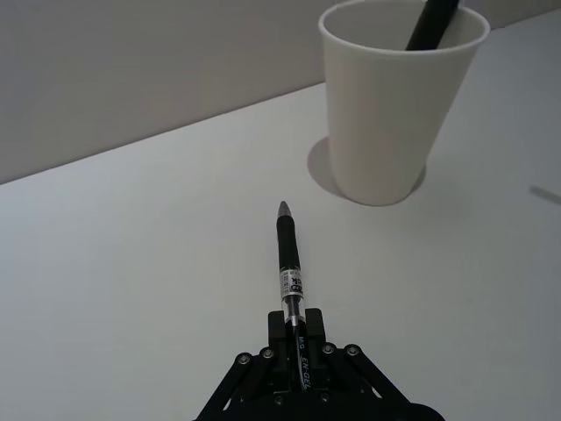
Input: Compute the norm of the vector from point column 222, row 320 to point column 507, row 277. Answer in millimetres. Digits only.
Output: 167
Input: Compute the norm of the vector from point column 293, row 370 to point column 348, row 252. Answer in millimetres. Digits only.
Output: 87
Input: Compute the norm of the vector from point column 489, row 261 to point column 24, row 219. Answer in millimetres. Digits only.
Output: 314
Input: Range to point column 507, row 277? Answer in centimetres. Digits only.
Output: 20.0
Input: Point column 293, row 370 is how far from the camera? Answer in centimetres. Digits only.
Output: 15.2
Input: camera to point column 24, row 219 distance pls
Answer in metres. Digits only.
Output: 0.244
